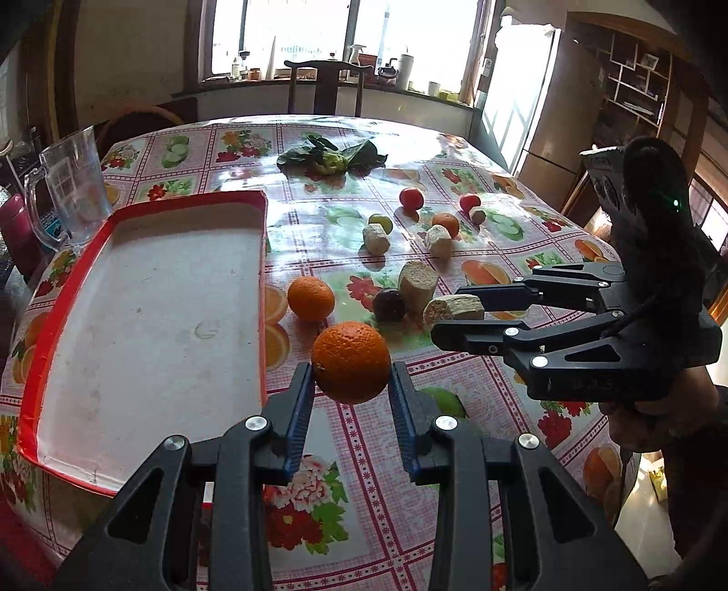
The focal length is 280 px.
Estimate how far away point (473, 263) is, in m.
0.297
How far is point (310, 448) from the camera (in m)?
0.149
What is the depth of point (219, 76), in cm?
110.9
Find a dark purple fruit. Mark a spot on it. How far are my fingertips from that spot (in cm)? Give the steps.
Where the fingertips would meet: pixel (349, 371), depth ≈ 13.1 cm
Dark purple fruit: pixel (387, 304), depth ≈ 21.3 cm
Ahead = object depth − fingertip depth = 21.3 − 13.1 = 8.2 cm
Right of the fingertips ≈ 2.9 cm
Down from the fingertips ≈ -3.0 cm
Distance = √(ahead² + right² + down²) = √(8.2² + 2.9² + (-3.0)²) = 9.2 cm
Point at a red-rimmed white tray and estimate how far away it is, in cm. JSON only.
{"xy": [150, 348], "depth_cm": 17.2}
